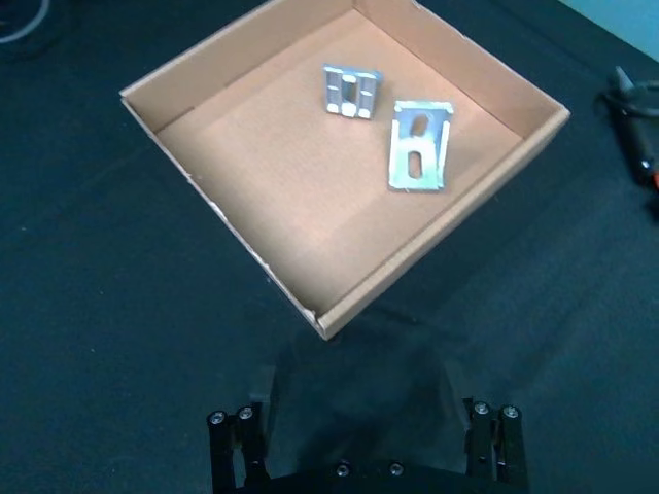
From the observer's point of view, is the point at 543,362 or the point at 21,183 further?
the point at 21,183

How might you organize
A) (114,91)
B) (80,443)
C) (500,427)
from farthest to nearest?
1. (114,91)
2. (80,443)
3. (500,427)

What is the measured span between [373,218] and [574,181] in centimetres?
14.1

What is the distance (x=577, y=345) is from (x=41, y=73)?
16.90 inches

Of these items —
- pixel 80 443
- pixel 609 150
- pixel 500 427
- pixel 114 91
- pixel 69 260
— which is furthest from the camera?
pixel 114 91

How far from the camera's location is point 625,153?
280mm

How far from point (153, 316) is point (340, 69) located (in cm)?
19.2

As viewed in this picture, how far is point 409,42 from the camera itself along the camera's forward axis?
0.312 m

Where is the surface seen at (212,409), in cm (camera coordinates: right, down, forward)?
(-6.5, 9.0, 22.5)

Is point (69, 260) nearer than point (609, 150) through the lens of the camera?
Yes

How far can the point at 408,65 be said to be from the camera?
31.2cm

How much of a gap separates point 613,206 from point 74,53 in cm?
42.1

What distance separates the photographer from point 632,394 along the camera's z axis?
0.223 meters

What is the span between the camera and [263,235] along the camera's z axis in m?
0.262

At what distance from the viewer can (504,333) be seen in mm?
237

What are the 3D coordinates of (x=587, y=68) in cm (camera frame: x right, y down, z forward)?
(19.9, -13.8, 30.8)

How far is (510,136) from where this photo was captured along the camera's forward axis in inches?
11.28

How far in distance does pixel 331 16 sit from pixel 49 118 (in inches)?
9.13

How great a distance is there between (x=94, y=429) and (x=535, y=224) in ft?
0.956

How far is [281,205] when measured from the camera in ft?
0.882

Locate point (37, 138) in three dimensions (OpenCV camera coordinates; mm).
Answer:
(-215, -81, 296)

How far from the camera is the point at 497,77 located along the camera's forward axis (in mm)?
271

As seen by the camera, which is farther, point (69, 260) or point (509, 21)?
point (509, 21)
